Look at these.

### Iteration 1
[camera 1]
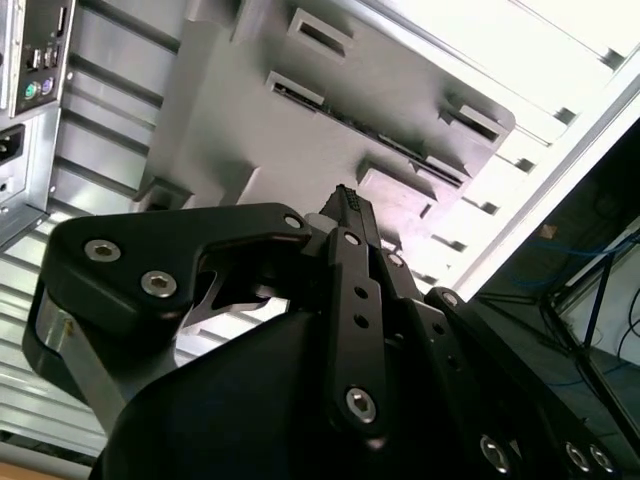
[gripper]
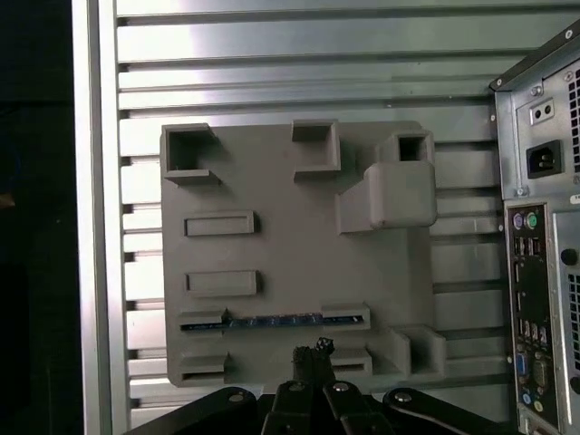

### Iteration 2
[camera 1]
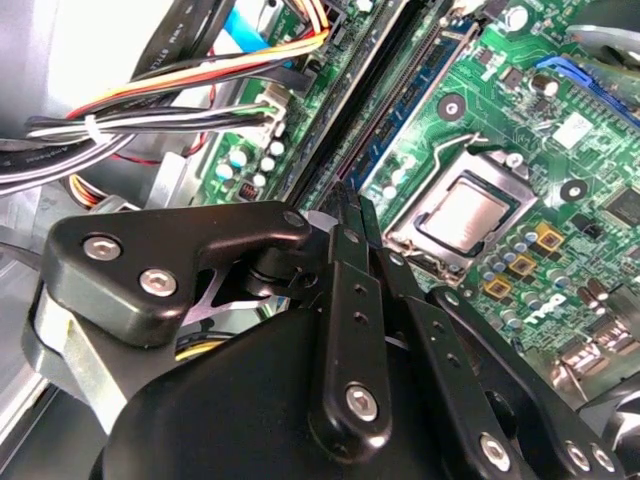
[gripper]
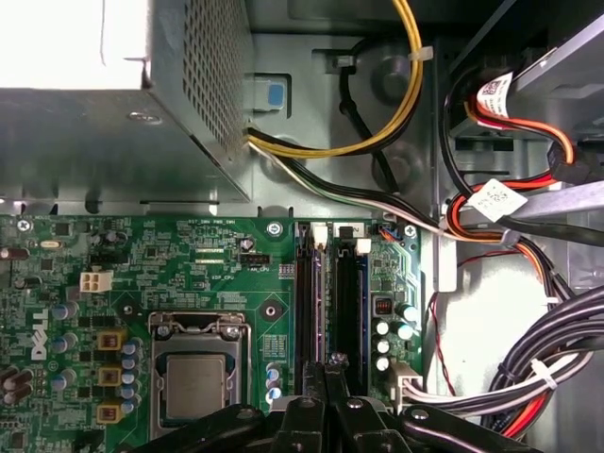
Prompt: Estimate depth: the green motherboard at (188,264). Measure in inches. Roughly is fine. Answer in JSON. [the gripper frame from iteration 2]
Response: {"value_in": 8}

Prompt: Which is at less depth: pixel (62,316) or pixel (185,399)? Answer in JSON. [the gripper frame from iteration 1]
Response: {"value": "pixel (185,399)"}

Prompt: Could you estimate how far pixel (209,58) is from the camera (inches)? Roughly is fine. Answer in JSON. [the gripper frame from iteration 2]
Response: {"value_in": 4}

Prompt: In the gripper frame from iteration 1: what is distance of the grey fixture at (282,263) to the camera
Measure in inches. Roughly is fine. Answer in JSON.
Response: {"value_in": 11}

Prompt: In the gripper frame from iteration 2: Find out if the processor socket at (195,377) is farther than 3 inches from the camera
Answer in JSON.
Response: {"value": true}

